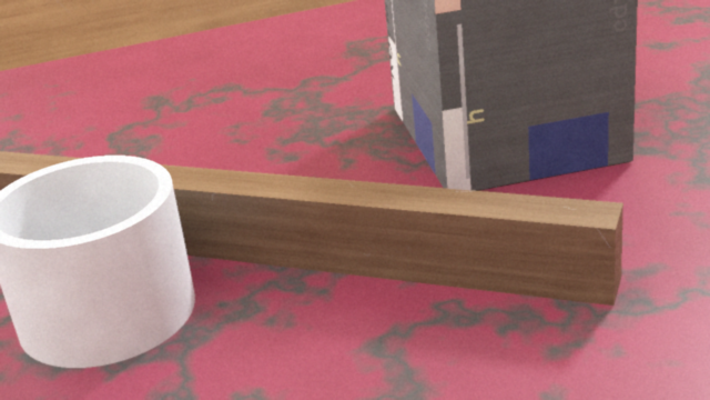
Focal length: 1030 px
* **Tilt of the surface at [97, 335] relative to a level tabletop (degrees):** 89
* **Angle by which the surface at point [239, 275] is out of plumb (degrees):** 90
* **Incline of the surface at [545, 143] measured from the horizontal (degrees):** 90
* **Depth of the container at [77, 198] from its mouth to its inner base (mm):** 29
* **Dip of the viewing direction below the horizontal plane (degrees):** 28
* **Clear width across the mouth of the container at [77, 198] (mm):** 41
